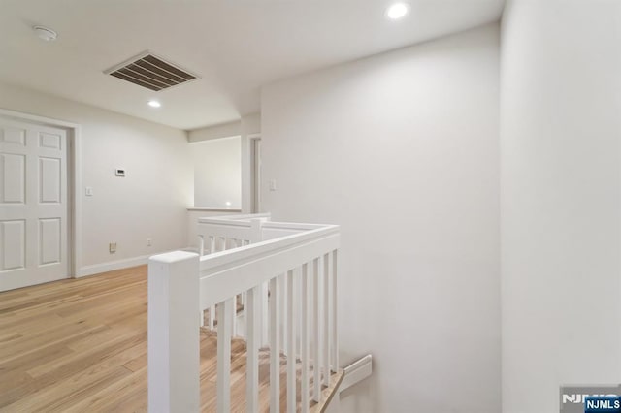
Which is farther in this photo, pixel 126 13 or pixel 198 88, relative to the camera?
pixel 198 88

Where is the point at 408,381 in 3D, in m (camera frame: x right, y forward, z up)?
(0.80, 2.07, -1.43)

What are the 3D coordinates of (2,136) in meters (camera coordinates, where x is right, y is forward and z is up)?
(-3.43, 2.82, 0.78)

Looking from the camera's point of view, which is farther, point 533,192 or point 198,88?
point 198,88

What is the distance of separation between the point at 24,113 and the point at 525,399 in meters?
5.02

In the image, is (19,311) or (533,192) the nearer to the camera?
(533,192)

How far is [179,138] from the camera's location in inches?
184

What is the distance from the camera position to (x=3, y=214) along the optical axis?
9.32 feet

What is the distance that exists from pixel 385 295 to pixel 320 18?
7.21 ft

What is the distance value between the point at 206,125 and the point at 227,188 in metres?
1.41

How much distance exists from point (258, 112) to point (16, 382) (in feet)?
11.2

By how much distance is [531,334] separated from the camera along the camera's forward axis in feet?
3.59

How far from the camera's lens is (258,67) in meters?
2.47

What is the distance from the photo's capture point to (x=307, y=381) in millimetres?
1236

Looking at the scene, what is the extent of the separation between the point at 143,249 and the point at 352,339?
365 centimetres

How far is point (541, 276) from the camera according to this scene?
97 cm

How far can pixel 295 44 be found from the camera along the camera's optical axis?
2084mm

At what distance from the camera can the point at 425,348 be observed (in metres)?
2.02

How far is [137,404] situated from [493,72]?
2.96 m

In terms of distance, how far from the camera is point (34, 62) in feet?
7.72

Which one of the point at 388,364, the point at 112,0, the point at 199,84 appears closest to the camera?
the point at 112,0

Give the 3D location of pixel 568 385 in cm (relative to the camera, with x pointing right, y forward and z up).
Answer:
(75, 73, -52)

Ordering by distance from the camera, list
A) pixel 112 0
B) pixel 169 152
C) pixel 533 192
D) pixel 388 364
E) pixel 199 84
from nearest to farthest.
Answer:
pixel 533 192 → pixel 112 0 → pixel 388 364 → pixel 199 84 → pixel 169 152
